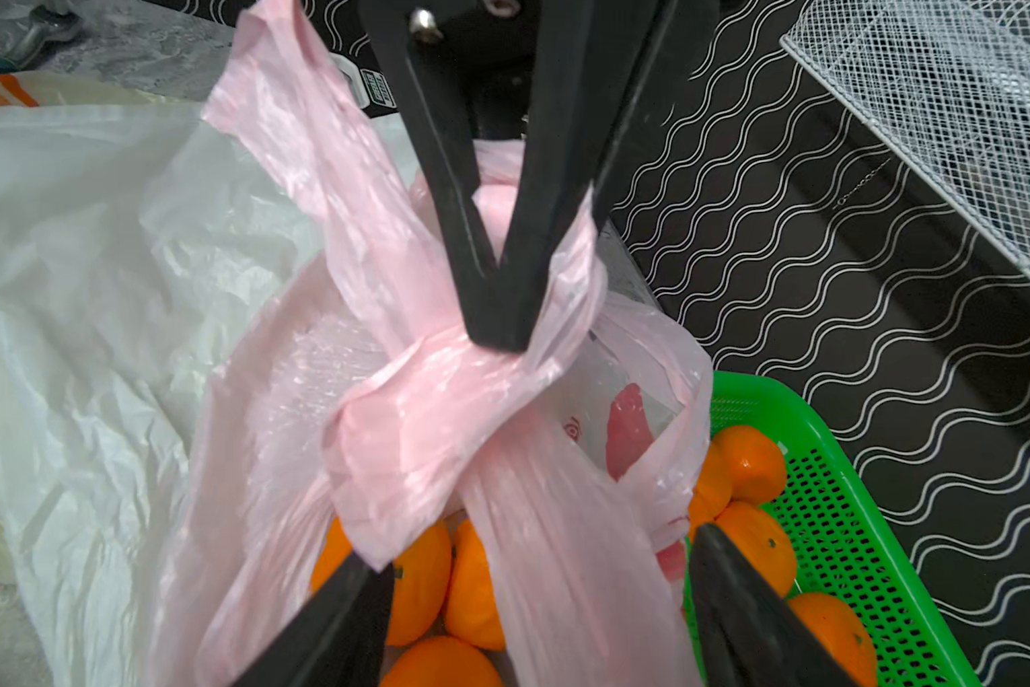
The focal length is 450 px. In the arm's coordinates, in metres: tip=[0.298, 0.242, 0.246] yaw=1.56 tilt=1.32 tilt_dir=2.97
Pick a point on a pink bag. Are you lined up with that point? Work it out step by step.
Pink bag: pixel (361, 414)
Where the gripper would land, going straight down: (519, 573)
Error right in the picture ~ -0.044 m
Error up in the picture ~ 0.020 m
Picture right, in the arm's axes = (cos(yaw), sin(yaw)) = (cos(1.56), sin(1.56)) = (0.011, 1.000)
Picture up, in the arm's axes = (-sin(yaw), cos(yaw)) = (-1.000, 0.011)
Move = error right * picture right + error up * picture up = -0.044 * (0.011, 1.000) + 0.020 * (-1.000, 0.011) = (-0.020, -0.044) m
New position = tip + move = (0.298, 0.242) + (-0.020, -0.044) = (0.278, 0.198) m
Distance to move = sqrt((-0.020)**2 + (-0.044)**2) = 0.048 m
Lined up (within 0.02 m)? 0.048 >= 0.02, so no
